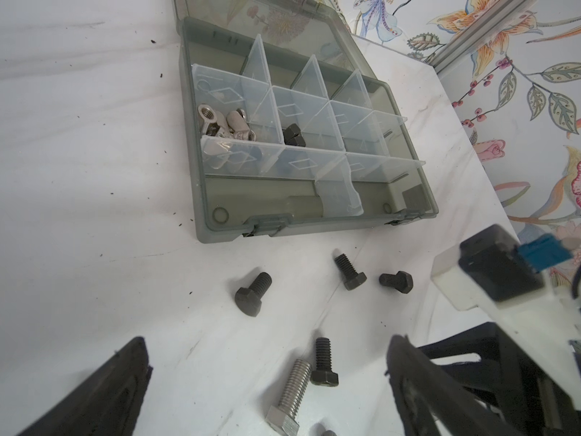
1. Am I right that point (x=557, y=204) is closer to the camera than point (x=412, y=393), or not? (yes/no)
no
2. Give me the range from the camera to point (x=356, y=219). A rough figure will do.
25 centimetres
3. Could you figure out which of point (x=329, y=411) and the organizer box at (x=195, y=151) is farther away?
point (x=329, y=411)
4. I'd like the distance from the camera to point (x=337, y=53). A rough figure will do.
42 centimetres
